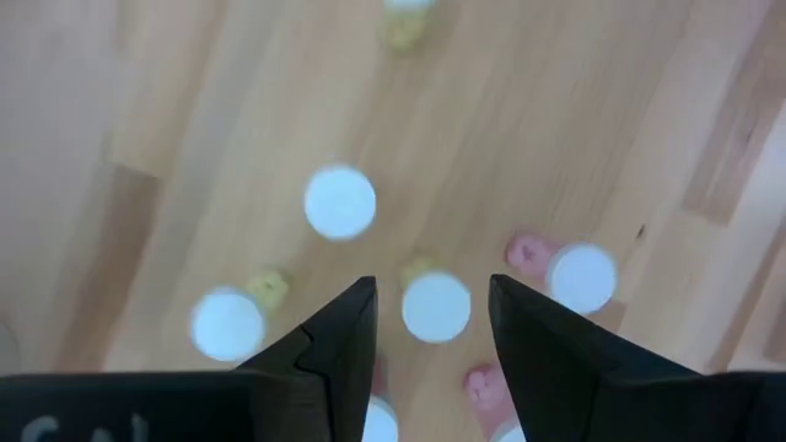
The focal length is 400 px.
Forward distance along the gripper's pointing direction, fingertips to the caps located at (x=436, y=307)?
around 1.5 in
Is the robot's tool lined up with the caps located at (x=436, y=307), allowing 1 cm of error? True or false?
false
